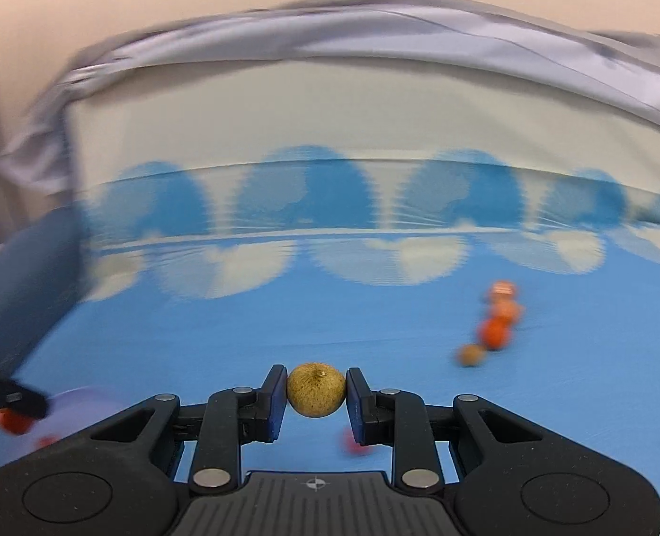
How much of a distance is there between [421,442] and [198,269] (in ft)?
2.017

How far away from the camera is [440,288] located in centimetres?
50.8

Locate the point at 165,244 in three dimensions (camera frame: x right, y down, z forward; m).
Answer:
(-0.333, -0.052, 0.661)

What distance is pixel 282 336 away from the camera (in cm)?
45.3

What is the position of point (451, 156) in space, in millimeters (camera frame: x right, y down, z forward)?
(224, -207, 606)

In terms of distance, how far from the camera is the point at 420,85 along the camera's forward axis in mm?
565

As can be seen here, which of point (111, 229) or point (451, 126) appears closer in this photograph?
point (451, 126)

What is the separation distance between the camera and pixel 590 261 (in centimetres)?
52.0

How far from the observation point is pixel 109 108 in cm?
57.8

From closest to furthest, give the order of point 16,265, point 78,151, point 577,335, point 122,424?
point 122,424, point 577,335, point 16,265, point 78,151

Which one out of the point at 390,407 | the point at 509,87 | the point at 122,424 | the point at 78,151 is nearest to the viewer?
the point at 122,424

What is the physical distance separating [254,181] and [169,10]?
1.681 feet

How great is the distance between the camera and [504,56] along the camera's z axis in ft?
1.711

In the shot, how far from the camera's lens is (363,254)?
0.608m

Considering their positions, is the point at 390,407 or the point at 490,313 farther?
the point at 490,313

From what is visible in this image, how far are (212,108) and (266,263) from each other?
0.311 metres

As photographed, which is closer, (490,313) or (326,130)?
(490,313)

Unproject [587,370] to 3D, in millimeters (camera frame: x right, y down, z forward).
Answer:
(314, 116, 331)

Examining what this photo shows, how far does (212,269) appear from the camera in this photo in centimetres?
61.9

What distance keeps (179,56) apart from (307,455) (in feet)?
2.183

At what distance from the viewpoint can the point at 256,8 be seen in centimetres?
59.7

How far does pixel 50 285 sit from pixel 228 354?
403 millimetres

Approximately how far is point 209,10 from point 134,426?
84.9cm
